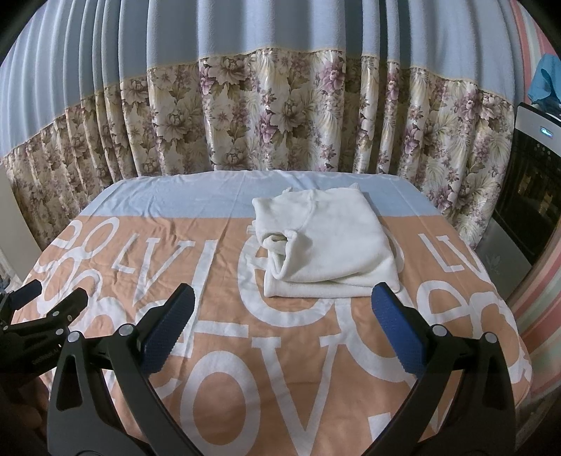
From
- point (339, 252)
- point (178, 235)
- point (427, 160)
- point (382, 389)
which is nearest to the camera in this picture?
point (382, 389)

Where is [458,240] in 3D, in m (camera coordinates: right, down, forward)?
(0.386, 0.036, 0.354)

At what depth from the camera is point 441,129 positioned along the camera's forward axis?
594 millimetres

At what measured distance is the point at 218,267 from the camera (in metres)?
0.320

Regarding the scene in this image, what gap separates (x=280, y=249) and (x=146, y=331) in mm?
233

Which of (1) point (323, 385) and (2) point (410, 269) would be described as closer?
(1) point (323, 385)

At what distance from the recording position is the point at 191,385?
6.68 inches

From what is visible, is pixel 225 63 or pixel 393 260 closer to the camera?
pixel 393 260

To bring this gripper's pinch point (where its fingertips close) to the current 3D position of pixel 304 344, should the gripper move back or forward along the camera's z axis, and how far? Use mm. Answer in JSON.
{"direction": "forward", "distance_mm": 91}

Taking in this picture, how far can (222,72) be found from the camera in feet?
2.004

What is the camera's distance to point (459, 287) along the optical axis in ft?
0.855

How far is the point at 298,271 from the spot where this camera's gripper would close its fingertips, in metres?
0.140

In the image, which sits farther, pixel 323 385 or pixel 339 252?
pixel 339 252

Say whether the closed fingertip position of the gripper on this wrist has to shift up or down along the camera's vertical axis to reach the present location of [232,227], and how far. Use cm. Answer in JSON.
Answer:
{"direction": "up", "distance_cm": 3.0}

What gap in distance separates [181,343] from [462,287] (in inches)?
16.92

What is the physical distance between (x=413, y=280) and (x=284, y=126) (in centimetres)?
62.6

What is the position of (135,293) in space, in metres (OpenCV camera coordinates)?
(-0.225, 0.107, 0.267)

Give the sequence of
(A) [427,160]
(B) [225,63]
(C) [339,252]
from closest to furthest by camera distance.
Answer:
(C) [339,252] → (B) [225,63] → (A) [427,160]

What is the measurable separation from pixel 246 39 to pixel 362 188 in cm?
65.2

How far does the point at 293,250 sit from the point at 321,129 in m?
0.570

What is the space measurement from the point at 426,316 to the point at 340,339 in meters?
0.132

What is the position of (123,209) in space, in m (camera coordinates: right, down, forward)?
(-0.420, -0.039, 0.468)

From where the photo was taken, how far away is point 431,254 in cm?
33.0

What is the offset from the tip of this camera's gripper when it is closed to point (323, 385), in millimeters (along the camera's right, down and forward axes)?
(43, 132, 48)

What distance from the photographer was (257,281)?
0.299m

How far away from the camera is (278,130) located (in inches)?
26.91

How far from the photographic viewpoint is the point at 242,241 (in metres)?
0.368
